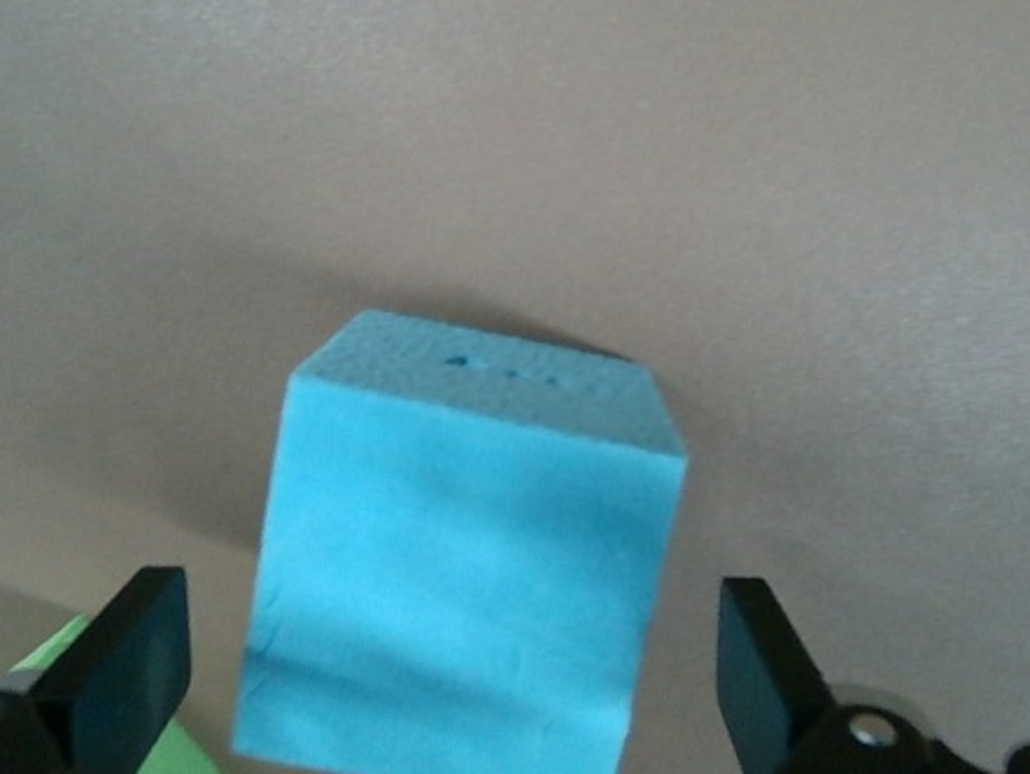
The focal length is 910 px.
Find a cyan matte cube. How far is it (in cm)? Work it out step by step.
Pixel: (474, 486)
Edges: (265, 524), (654, 602)
Size in the image = √((654 - 265)² + (602 - 524)²) = 397 px
Actual size ≈ 5.9 cm
Depth = focal length × actual size / size in the image = 910 × 5.9 / 397 = 13.5 cm
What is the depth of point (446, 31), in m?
0.180
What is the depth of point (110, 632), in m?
0.118
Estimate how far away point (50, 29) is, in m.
0.182
